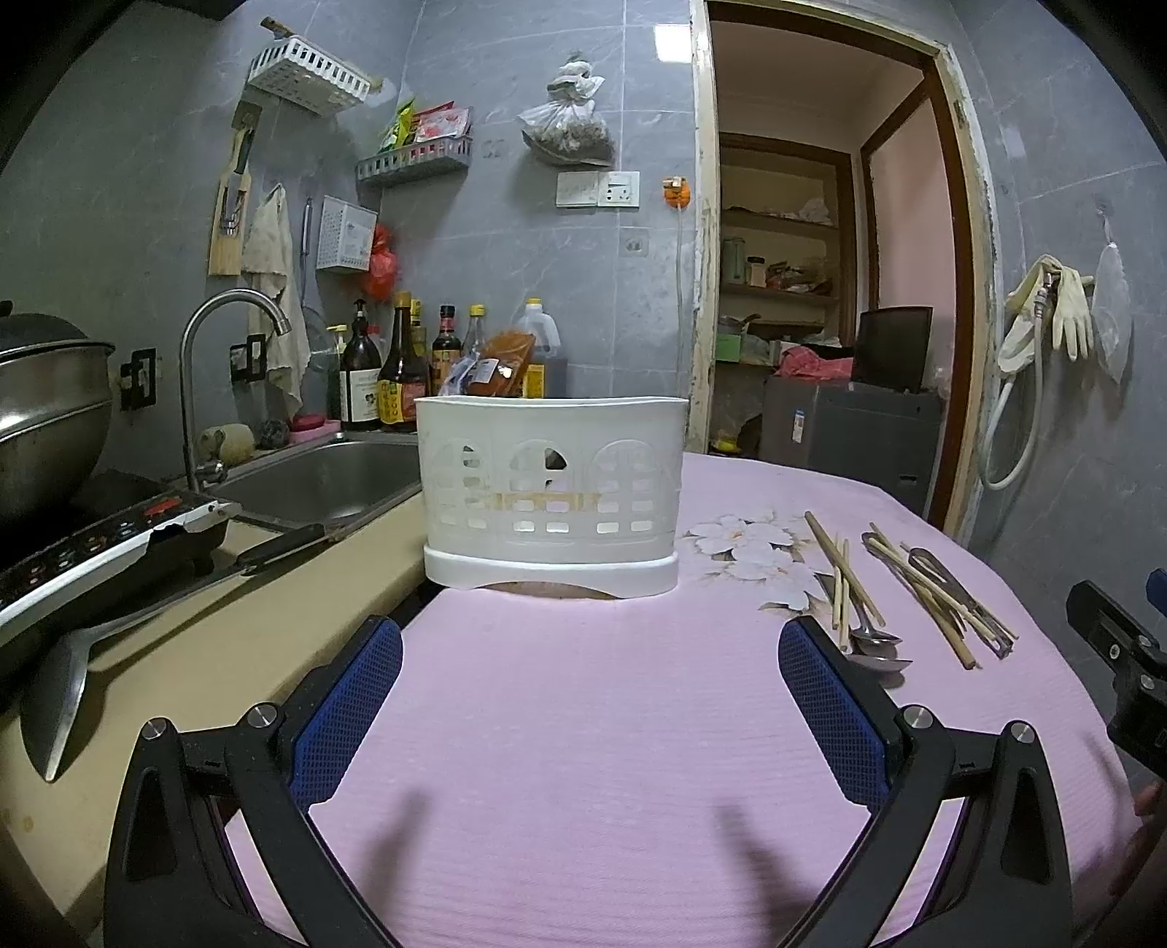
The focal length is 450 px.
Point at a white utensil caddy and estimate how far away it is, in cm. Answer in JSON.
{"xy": [553, 491], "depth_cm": 27.6}
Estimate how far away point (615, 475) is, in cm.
27.5
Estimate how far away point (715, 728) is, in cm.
17.9
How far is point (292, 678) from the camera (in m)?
0.182
